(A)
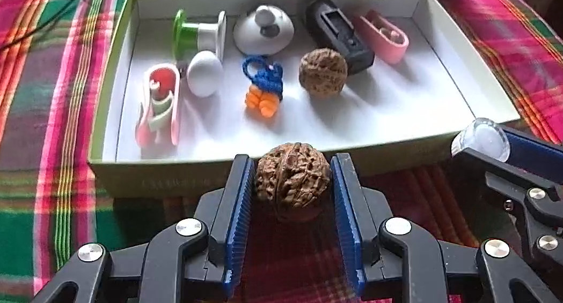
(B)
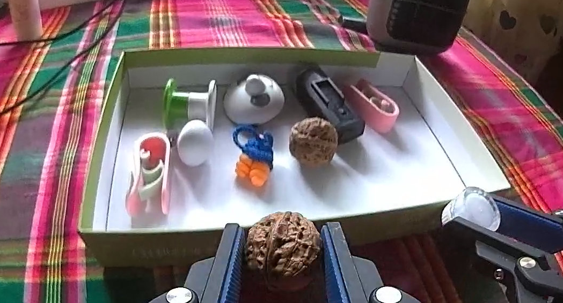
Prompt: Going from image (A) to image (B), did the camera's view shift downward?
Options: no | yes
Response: no

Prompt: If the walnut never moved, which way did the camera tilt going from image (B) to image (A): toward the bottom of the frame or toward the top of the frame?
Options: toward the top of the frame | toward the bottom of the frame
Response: toward the bottom of the frame

